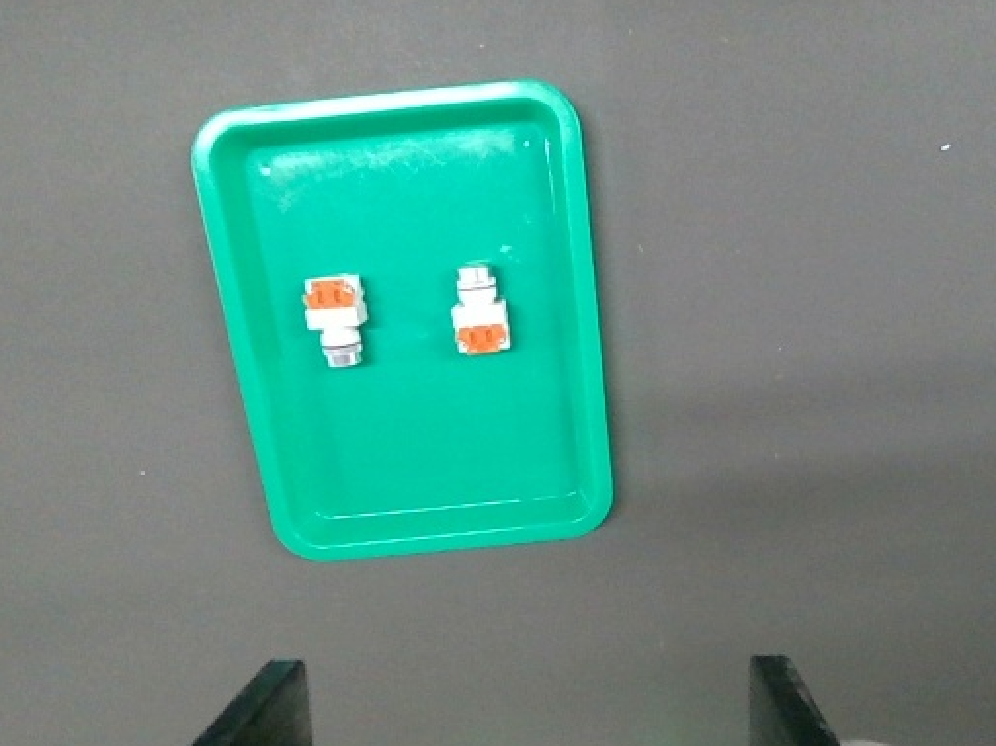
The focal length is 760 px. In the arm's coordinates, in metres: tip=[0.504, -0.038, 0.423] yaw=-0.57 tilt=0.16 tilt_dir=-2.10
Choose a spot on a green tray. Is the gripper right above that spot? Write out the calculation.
Green tray: at (428, 448)
Where the gripper would land: (562, 367)
Error right in the picture: about -0.107 m
Error up in the picture: about -0.061 m
Picture right, in the arm's axes = (cos(yaw), sin(yaw)) = (cos(-0.57), sin(-0.57)) = (0.842, -0.540)
Picture up, in the arm's axes = (-sin(yaw), cos(yaw)) = (0.540, 0.842)
Move = error right * picture right + error up * picture up = -0.107 * (0.842, -0.540) + (-0.061) * (0.540, 0.842) = (-0.123, 0.006) m
New position = tip + move = (0.504, -0.038) + (-0.123, 0.006) = (0.381, -0.032) m
Length of the move = sqrt((-0.123)^2 + 0.006^2) = 0.123 m
Lined up (within 0.02 m)? 0.123 >= 0.02, so no
